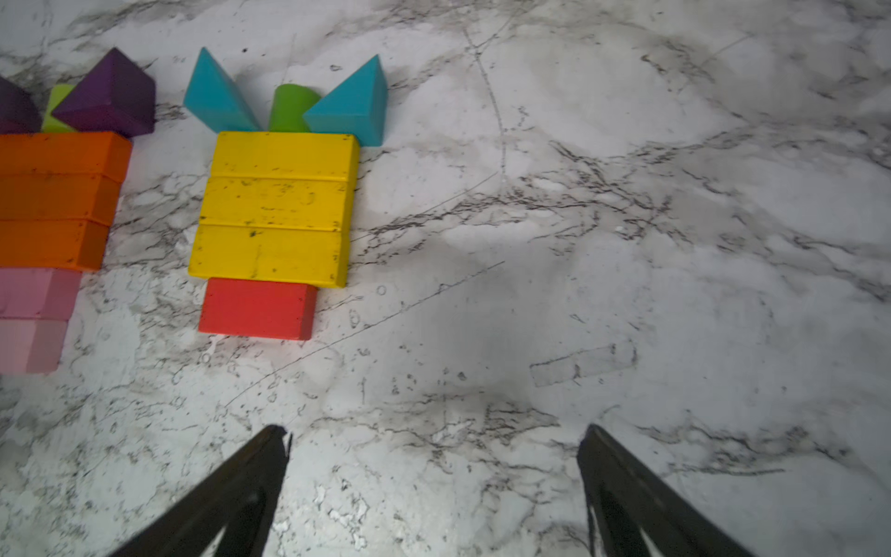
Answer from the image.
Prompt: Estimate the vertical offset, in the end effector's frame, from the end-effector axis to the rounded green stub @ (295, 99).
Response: 9.0cm up.

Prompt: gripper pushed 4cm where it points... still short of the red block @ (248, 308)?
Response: Yes.

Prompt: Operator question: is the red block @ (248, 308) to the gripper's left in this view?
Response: Yes.

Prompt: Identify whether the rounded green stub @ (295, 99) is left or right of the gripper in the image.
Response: Left.

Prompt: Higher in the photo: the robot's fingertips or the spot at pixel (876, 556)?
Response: The robot's fingertips.

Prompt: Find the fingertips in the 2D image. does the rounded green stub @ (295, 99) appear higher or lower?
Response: Higher.

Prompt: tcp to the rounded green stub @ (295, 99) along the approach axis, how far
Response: 16.5cm.

